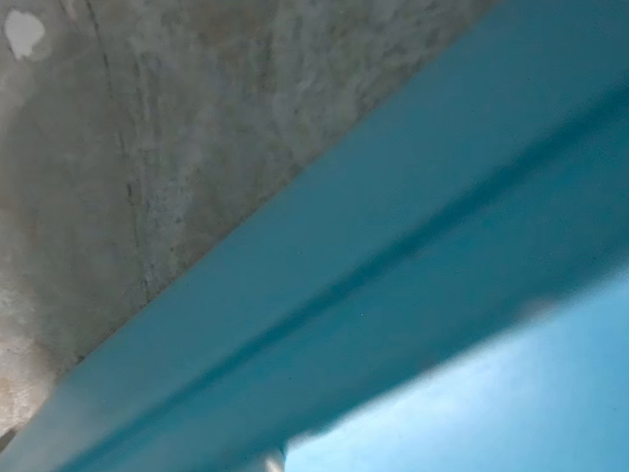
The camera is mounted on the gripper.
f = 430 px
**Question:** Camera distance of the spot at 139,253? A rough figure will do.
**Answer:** about 9 cm

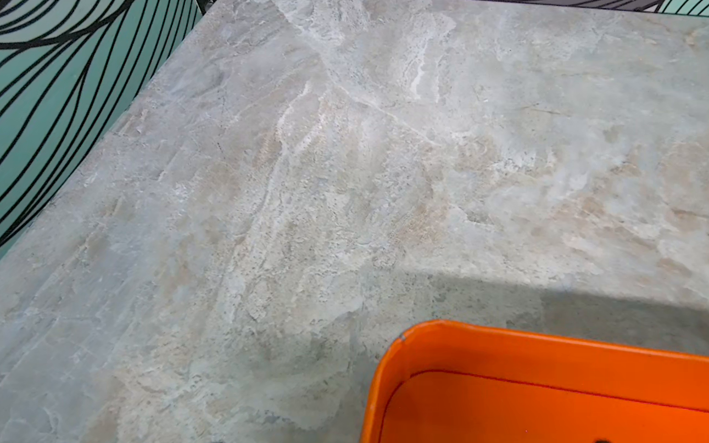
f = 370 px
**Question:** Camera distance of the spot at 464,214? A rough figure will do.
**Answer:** about 20 cm

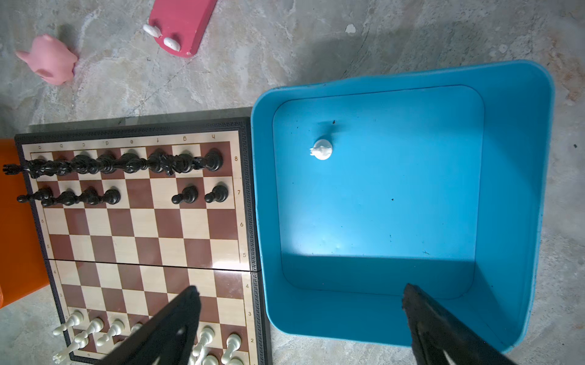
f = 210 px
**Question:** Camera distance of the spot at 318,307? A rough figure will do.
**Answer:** about 20 cm

